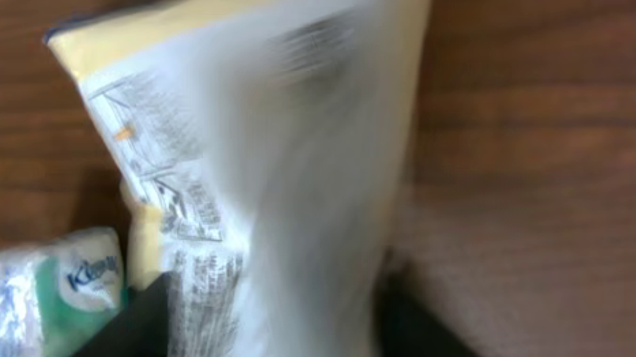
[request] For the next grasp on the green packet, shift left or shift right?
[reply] left
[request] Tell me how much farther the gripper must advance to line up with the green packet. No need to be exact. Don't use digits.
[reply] three centimetres
